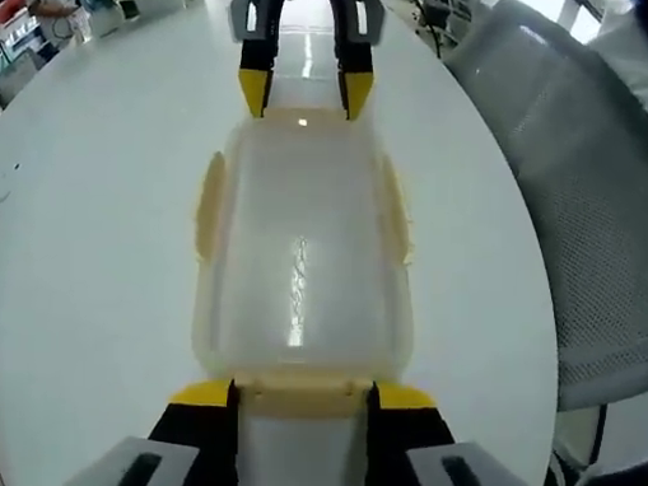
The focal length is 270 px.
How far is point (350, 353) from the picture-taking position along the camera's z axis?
0.126 metres

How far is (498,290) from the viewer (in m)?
0.150

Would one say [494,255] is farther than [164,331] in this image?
Yes

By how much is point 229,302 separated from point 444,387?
12.7 cm

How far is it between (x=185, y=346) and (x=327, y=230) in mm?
102

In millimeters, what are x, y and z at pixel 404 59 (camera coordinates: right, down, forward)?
(108, -240, 280)

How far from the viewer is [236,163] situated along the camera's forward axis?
0.173 meters

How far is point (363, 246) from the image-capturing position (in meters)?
0.152

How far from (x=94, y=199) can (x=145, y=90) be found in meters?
0.158

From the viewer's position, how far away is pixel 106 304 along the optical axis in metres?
0.123

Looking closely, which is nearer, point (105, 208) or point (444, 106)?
point (105, 208)

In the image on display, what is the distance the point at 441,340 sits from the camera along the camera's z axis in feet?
0.439

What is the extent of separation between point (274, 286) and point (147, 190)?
0.121 m

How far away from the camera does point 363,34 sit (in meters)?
0.137

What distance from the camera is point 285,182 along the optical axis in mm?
168

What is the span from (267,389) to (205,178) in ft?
0.452

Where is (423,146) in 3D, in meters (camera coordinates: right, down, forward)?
(0.081, -0.078, 0.199)

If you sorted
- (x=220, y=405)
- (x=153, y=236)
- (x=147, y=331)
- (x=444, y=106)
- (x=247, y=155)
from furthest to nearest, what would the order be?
(x=444, y=106), (x=247, y=155), (x=153, y=236), (x=147, y=331), (x=220, y=405)

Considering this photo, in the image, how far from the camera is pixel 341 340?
0.128 m

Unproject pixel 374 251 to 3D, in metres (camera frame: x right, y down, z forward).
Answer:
(0.029, 0.005, 0.151)

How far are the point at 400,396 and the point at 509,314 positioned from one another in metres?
0.111

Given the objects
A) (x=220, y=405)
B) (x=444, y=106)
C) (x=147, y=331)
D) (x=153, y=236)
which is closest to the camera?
(x=220, y=405)

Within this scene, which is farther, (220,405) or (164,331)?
(164,331)
